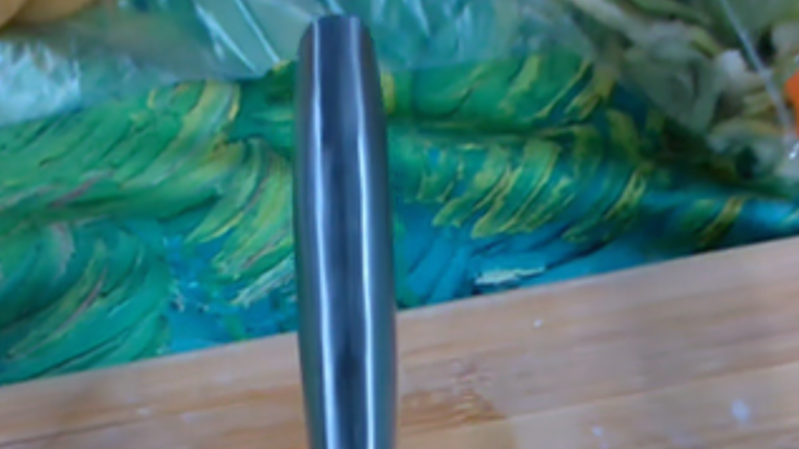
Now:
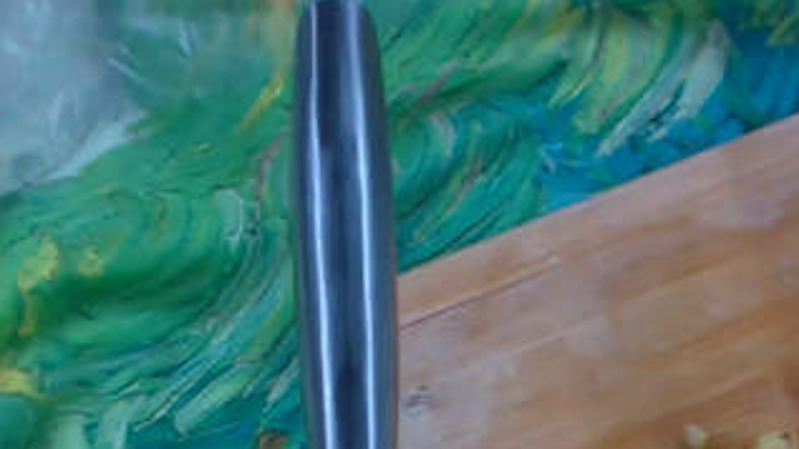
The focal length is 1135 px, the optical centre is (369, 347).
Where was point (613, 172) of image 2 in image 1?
[246, 325]
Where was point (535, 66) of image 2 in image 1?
[184, 195]
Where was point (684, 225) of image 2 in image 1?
[293, 400]
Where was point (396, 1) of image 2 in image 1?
[44, 94]
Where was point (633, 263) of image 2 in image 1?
[229, 431]
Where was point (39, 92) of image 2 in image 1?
out of view
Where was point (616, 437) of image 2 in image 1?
out of view
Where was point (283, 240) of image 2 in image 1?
out of view
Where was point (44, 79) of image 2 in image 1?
out of view
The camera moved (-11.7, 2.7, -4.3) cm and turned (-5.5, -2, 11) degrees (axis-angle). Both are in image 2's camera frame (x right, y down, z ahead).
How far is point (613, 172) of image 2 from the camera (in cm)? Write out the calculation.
Same point in image 1: (246, 325)
Lens distortion: small
Without the rotation = (246, 325) rotated by (5.5, 2, -11) degrees = (273, 237)
Parallax in x = 273 - 613 = -340 px
Pixels from centre = 273 - 369 = -96 px
Depth = (focal length * move right - pixels from centre * move ahead) / parallax = (1135 * (-11.7) - (-96) * (-4.3)) / (-340) = (-13279.5 - 412.8) / (-340) = -13692.3 / (-340) = 40.3 cm
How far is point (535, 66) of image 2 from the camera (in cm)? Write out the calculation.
Same point in image 1: (184, 195)
Lens distortion: small
Without the rotation = (184, 195) rotated by (5.5, 2, -11) degrees = (185, 119)
Parallax in x = 185 - 535 = -350 px
Pixels from centre = 185 - 369 = -184 px
Depth = (focal length * move right - pixels from centre * move ahead) / parallax = (1135 * (-11.7) - (-184) * (-4.3)) / (-350) = (-13279.5 - 791.2) / (-350) = -14070.7 / (-350) = 40.2 cm
